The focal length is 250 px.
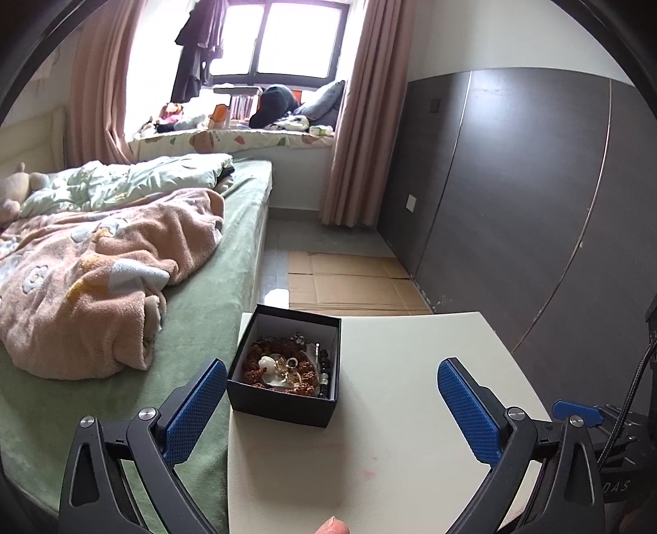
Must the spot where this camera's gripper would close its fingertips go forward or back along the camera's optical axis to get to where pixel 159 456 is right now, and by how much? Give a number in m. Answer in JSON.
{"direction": "back", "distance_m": 0.086}

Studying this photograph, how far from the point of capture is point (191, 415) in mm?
71

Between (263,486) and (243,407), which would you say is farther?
(243,407)

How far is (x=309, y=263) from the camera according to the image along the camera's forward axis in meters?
1.343

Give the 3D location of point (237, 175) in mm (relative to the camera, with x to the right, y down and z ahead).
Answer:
(-427, -505, 1030)

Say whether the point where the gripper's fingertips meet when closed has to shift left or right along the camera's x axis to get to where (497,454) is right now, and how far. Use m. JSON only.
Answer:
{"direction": "right", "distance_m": 0.052}

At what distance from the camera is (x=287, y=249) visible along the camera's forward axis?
1.427 metres

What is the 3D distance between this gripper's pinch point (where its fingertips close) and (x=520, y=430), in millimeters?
99

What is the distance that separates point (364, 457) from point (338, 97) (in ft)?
6.623

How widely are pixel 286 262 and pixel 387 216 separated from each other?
824 millimetres

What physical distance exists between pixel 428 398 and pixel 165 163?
3.403ft

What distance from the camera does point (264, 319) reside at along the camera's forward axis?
0.298m

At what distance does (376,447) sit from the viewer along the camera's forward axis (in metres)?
0.221

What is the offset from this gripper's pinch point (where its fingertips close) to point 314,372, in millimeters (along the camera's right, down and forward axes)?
(-16, 57, 125)

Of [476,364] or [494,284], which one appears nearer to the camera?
[476,364]

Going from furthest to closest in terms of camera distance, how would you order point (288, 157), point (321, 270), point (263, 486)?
point (288, 157) > point (321, 270) > point (263, 486)

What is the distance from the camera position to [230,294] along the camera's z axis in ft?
1.262

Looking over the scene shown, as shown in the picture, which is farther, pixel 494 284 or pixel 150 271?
pixel 494 284

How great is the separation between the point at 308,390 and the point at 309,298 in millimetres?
884

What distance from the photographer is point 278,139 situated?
142.1cm

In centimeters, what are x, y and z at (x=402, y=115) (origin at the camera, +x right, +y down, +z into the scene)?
(49.1, -116.1, 139.7)

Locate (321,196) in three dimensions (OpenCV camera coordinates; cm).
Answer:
(-6.1, -62.6, 170.7)

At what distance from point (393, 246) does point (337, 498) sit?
154.4cm

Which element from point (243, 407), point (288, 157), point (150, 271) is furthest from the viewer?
point (288, 157)

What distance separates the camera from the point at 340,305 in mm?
1097

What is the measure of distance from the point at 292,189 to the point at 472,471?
1.752 metres

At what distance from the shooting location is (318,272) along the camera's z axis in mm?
1280
